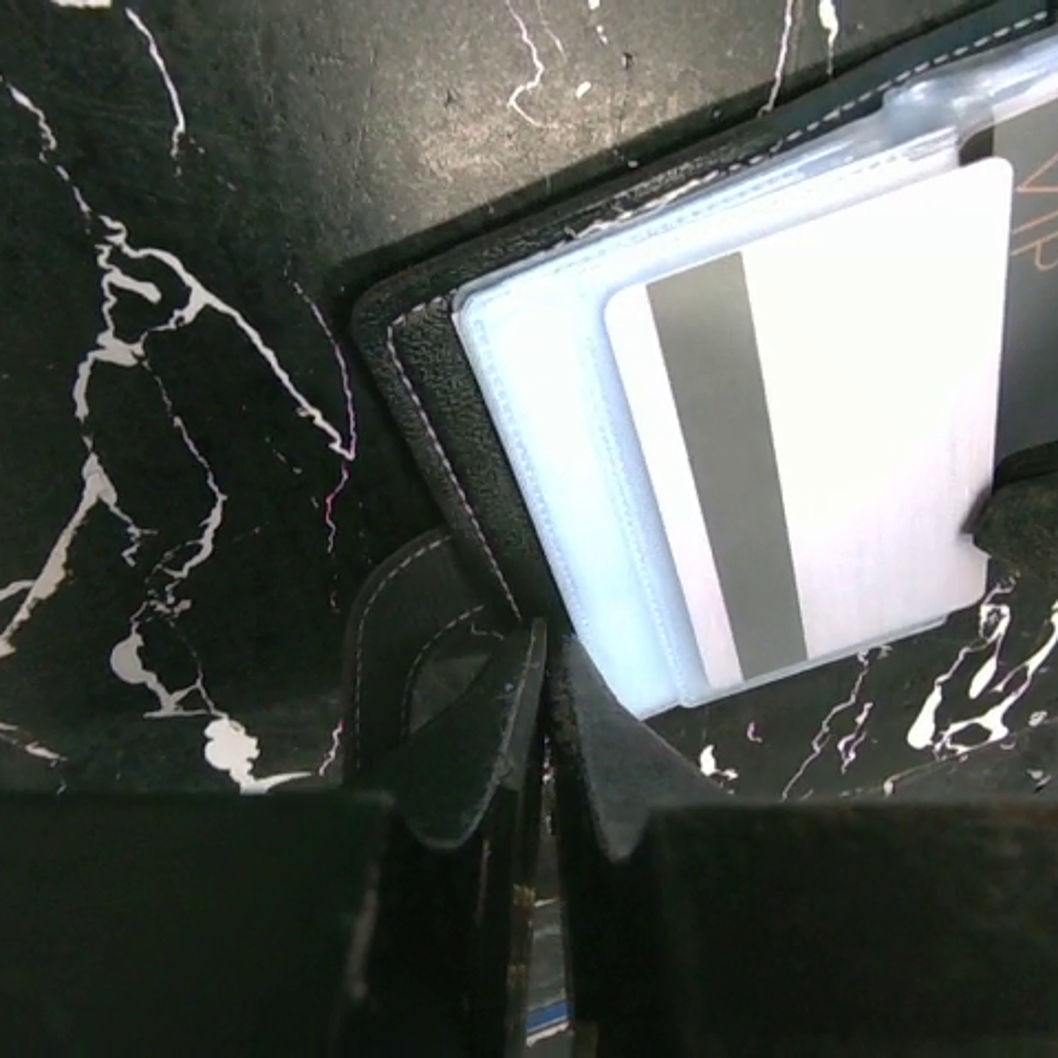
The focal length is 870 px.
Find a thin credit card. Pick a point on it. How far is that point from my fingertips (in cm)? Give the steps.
Where the fingertips would meet: pixel (544, 645), depth: about 14.9 cm
Thin credit card: pixel (807, 375), depth: about 12.4 cm
Forward = object depth - fingertip depth = 12.4 - 14.9 = -2.5 cm
Right of the fingertips: about 3.8 cm
Down from the fingertips: about -4.2 cm
Total distance = sqrt(forward^2 + right^2 + down^2) = sqrt((-2.5)^2 + 3.8^2 + (-4.2)^2) = 6.2 cm
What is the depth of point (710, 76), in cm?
10.6
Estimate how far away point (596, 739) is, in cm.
9.4
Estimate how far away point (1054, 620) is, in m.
0.219
